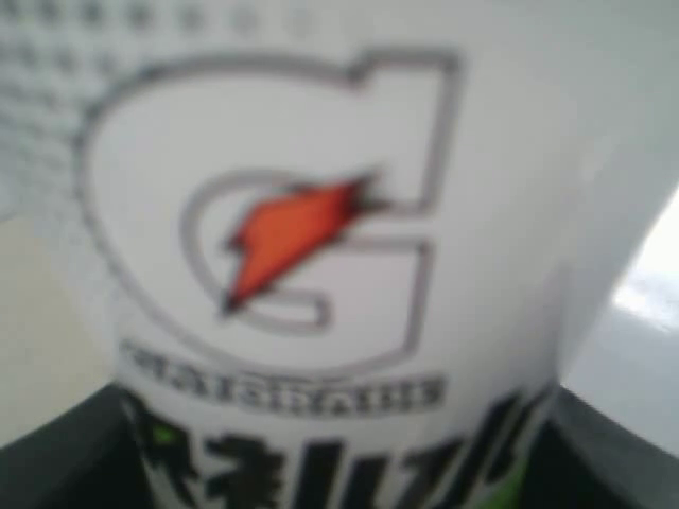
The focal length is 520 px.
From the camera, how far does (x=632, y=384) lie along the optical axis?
159 mm

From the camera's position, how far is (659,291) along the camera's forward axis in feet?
0.619

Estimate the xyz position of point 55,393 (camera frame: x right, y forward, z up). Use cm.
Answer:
(-10.1, 18.9, -5.8)

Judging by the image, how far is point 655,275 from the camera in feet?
0.641

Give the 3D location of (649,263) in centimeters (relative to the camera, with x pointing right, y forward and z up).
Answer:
(11.9, 20.1, -1.2)

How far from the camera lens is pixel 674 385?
15.6 centimetres

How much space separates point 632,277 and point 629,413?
0.204ft

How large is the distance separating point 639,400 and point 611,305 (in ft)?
0.132

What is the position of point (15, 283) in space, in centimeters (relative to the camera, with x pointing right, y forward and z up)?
(-15.3, 25.0, -2.5)

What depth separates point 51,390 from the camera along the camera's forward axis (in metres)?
0.190

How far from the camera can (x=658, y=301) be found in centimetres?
18.4

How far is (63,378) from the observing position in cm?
19.5

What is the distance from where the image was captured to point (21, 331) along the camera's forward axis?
220 mm

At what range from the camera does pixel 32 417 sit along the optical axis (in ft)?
0.592
